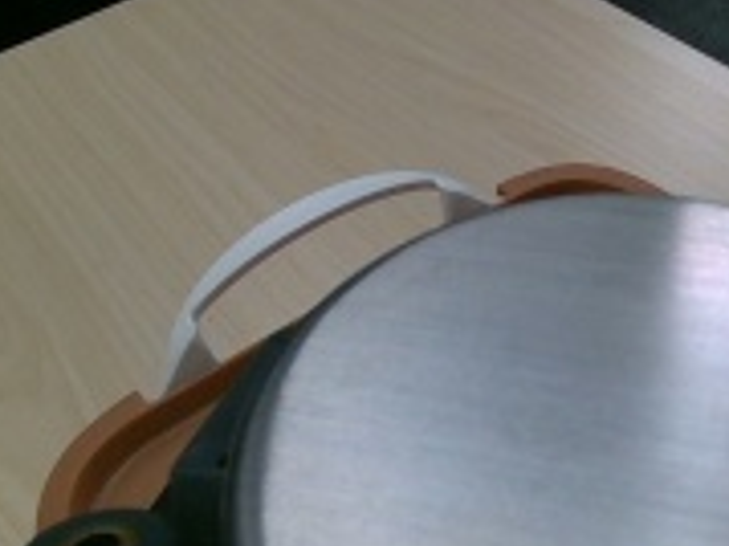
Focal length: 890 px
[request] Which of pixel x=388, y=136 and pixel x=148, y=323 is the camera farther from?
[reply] pixel x=388, y=136
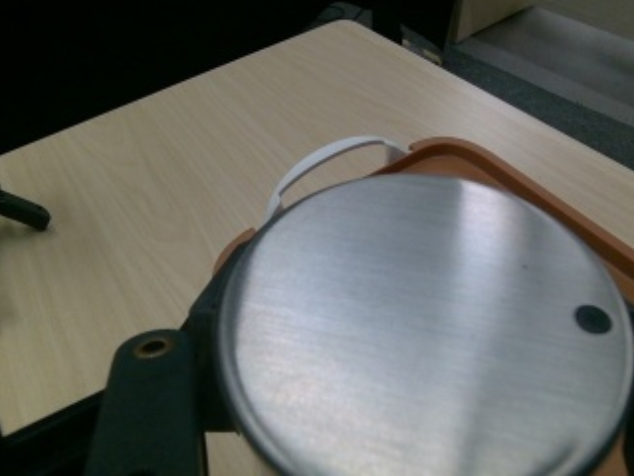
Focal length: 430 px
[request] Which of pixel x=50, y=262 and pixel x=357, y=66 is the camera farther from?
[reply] pixel x=357, y=66
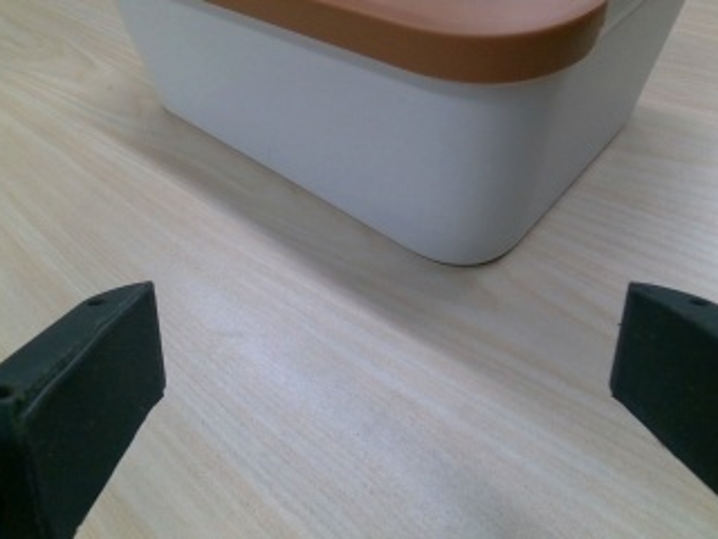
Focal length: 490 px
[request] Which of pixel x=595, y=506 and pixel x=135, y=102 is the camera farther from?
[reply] pixel x=135, y=102
